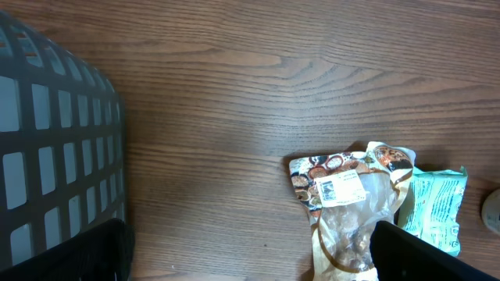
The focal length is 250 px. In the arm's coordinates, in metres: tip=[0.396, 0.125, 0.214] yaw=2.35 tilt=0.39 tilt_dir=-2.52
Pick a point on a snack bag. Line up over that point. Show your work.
Snack bag: pixel (431, 205)
Where the gripper would land: (239, 156)
Error right in the image ~ 0.234 m
Error up in the image ~ -0.057 m
Image right, in the arm's axes = (cos(yaw), sin(yaw)) = (cos(2.35), sin(2.35)) = (-0.703, 0.711)
Image up, in the arm's axes = (-sin(yaw), cos(yaw)) = (-0.711, -0.703)
Move = error right * image right + error up * image up = 0.234 * (-0.703, 0.711) + (-0.057) * (-0.711, -0.703) = (-0.124, 0.206) m
New position = tip + move = (0.396, 0.125) + (-0.124, 0.206) = (0.272, 0.331) m
Distance to move = sqrt((-0.124)**2 + 0.206**2) = 0.240 m
Lined up already (within 0.02 m)? 0.240 >= 0.02, so no
